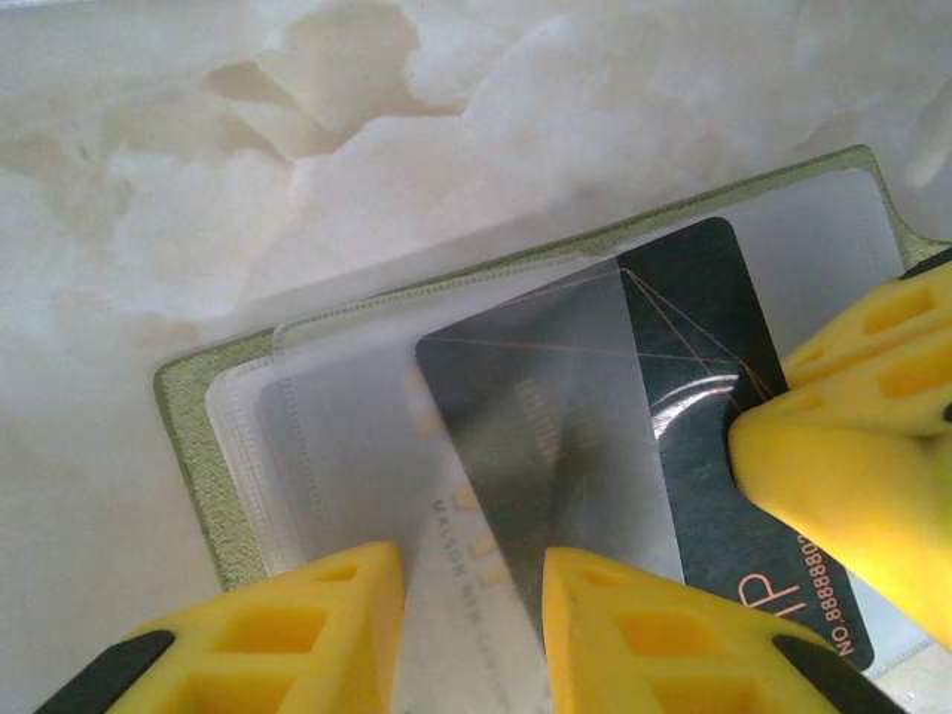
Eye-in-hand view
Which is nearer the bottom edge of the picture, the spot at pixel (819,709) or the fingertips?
the spot at pixel (819,709)

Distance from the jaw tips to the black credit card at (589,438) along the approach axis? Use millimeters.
14

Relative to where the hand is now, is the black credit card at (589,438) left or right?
right

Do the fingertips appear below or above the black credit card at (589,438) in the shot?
below

